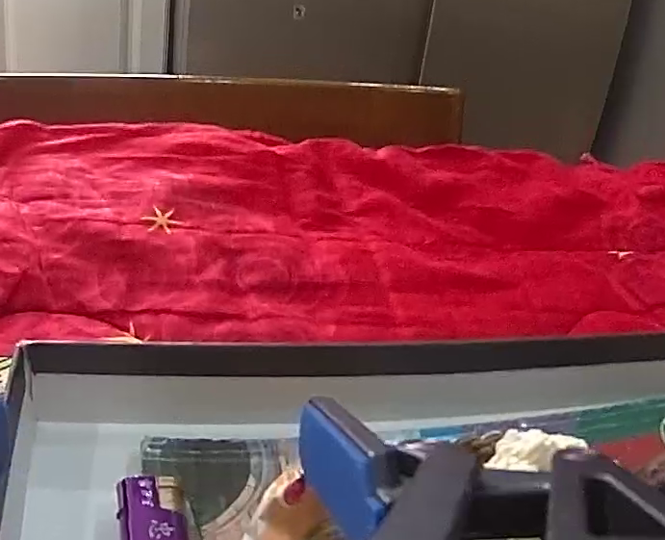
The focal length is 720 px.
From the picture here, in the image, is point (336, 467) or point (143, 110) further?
point (143, 110)

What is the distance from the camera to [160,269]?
1.082 feet

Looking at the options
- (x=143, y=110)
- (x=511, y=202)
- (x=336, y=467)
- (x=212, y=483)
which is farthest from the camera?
(x=143, y=110)

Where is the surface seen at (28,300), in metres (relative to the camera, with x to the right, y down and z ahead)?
(-0.135, 0.015, 0.300)

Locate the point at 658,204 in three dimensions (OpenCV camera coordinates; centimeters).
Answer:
(24.5, -4.4, 49.1)

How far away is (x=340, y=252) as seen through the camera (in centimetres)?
36.4

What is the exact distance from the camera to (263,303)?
33.0cm

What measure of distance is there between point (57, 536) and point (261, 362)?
0.305 ft

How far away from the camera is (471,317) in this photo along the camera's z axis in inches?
13.69

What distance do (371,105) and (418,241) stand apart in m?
0.186

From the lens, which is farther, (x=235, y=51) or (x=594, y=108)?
(x=594, y=108)

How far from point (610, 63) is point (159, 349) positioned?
1419 mm

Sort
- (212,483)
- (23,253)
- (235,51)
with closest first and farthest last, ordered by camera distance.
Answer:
(212,483)
(23,253)
(235,51)

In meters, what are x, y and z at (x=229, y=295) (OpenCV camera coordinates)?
(-0.048, 0.012, 0.330)

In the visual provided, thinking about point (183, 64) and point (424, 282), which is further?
point (183, 64)

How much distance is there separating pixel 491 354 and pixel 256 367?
0.308 feet

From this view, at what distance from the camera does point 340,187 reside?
0.427 metres

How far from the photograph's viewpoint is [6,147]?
0.388m

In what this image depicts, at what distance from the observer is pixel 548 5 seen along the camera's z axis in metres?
1.296

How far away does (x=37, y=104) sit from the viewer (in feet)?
1.682

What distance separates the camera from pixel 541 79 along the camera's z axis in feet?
4.535

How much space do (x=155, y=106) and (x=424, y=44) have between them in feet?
2.870

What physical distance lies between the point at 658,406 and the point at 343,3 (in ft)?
3.473
